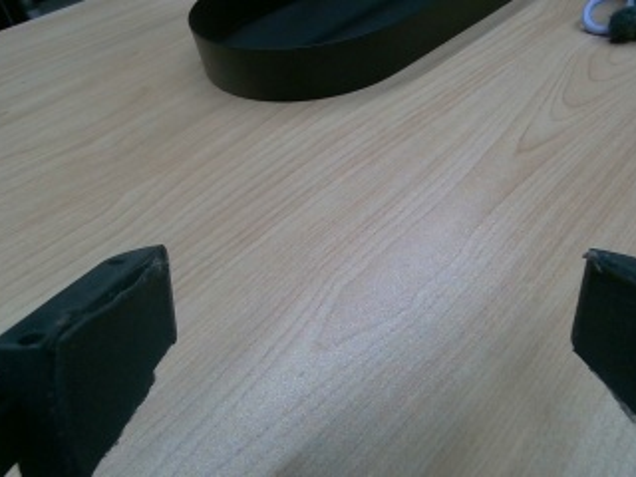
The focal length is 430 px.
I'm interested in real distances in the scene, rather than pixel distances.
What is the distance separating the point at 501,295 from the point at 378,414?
6.0 cm

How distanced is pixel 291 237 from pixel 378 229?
0.036 m

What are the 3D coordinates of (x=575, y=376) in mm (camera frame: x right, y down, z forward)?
(76, 41, 125)

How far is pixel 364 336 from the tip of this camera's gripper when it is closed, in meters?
0.042

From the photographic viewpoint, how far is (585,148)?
0.190m

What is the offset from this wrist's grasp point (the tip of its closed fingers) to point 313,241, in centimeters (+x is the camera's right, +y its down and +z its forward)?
(-1.6, -0.5, 6.5)

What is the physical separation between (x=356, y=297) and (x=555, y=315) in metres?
0.066

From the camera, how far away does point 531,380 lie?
126 millimetres

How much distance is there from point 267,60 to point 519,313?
18.4cm

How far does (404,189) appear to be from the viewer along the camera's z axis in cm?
19.0

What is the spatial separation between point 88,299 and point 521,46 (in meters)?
0.280

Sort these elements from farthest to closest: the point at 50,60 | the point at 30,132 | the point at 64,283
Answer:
the point at 50,60 → the point at 30,132 → the point at 64,283

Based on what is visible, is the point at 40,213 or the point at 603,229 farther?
the point at 40,213

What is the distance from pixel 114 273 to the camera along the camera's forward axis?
7.9 cm

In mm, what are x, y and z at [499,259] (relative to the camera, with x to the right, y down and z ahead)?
(67, 8, 157)

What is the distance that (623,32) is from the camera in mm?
242

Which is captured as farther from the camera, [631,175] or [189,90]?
[189,90]

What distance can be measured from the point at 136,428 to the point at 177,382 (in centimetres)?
1.8

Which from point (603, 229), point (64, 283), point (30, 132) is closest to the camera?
point (603, 229)

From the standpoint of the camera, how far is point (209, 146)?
235mm

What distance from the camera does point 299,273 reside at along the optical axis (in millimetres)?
167

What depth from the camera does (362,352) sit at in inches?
5.54

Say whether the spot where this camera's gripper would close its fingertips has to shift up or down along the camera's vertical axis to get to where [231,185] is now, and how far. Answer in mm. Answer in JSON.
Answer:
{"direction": "up", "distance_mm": 32}

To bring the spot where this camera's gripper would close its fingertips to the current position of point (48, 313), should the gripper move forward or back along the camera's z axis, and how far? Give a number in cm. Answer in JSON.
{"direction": "back", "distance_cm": 4.6}

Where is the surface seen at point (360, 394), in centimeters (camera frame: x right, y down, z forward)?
(1.3, 4.8, 13.1)

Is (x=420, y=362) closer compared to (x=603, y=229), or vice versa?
(x=420, y=362)

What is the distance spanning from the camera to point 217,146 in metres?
0.234
